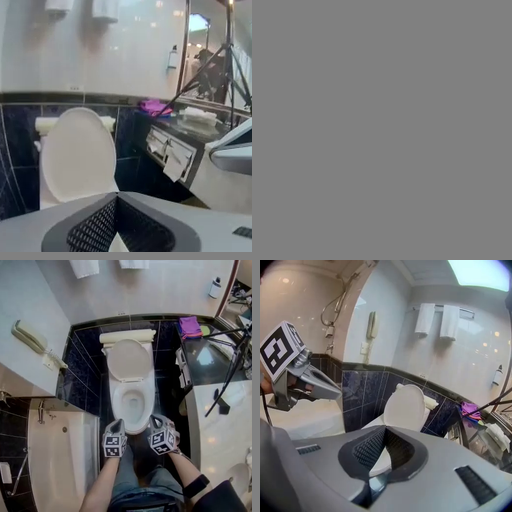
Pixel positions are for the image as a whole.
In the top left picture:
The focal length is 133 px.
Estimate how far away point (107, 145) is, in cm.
65.1
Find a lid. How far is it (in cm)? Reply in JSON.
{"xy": [77, 157], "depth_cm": 60.6}
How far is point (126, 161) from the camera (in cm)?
101.7
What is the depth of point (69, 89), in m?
0.70
